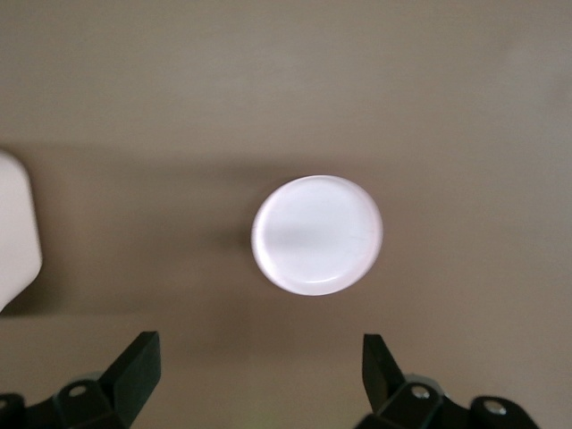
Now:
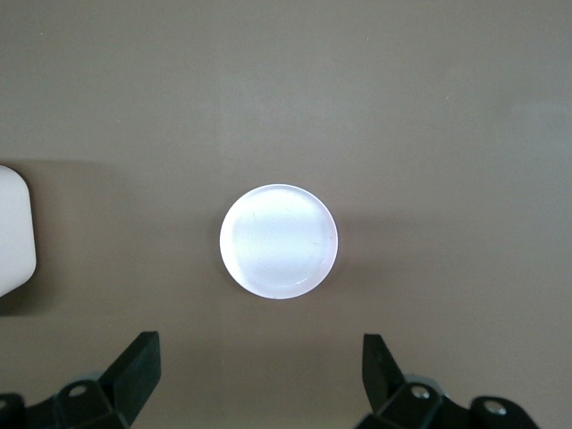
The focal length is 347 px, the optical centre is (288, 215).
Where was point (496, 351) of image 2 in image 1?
[524, 341]
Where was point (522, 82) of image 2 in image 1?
out of view
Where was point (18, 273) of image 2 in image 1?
[21, 276]
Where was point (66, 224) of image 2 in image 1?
[74, 217]
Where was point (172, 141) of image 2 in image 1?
[198, 123]
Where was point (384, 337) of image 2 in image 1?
[417, 329]
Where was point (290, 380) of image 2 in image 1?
[320, 373]
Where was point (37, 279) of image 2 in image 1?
[45, 277]
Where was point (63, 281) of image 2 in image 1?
[73, 279]
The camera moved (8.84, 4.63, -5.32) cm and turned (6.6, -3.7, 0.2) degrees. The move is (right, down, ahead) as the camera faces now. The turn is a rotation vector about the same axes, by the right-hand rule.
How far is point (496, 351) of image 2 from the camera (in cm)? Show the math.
In image 1: (524, 341)
Lens distortion: small
Corrected for the turn = (524, 341) rotated by (-6.6, 3.7, -0.2) degrees = (573, 395)
Disparity in x = 573 - 496 = 77 px
Pixels from centre = 573 - 288 = 285 px
Depth = (focal length * move right - pixels from centre * move ahead) / disparity = (347 * 8.84 - 285 * (-5.32)) / 77 = (3067.48 - (-1516.2)) / 77 = 4583.68 / 77 = 59.5 cm
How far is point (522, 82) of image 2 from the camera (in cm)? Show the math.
In image 1: out of view, so can't triangulate
Estimated depth: about 52.3 cm
